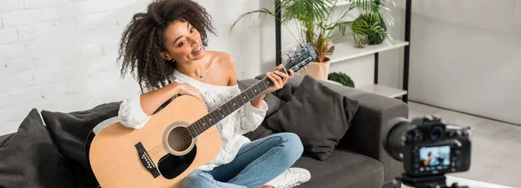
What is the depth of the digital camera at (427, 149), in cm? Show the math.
Opposite edges: (386, 144), (471, 144)
True size ≈ 17.4 cm
Apparent size = 471 - 386 = 85 px
Focal length ≈ 710 px
Distance from the camera = focal length × true size / apparent size = 710 × 17.4 / 85 = 145.3 cm
